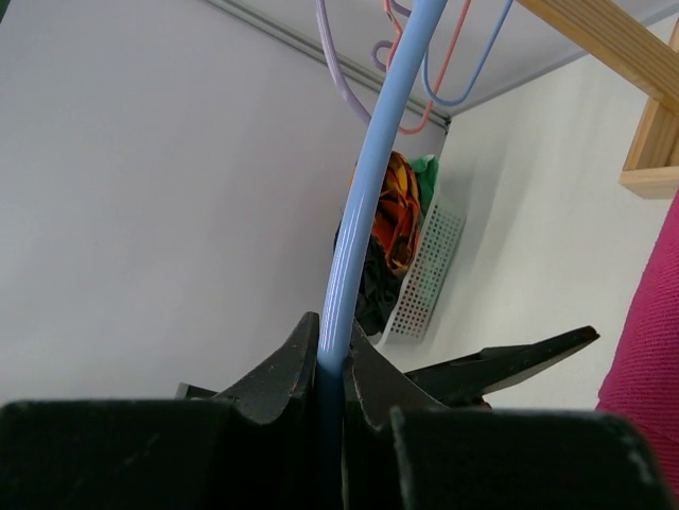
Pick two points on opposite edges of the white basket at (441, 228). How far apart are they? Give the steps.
True size ≈ 27.9 cm
Edges: (400, 342), (451, 205)
Size in the image = sqrt((451 - 400)^2 + (342 - 205)^2) = 146 px
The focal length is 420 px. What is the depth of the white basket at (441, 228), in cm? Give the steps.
Depth = focal length * true size / size in the image = 420 * 27.9 / 146 = 80.3 cm
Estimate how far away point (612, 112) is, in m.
0.587
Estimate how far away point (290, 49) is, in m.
0.953
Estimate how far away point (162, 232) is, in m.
0.878
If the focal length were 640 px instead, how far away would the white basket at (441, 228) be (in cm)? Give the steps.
Depth = focal length * true size / size in the image = 640 * 27.9 / 146 = 122.3 cm
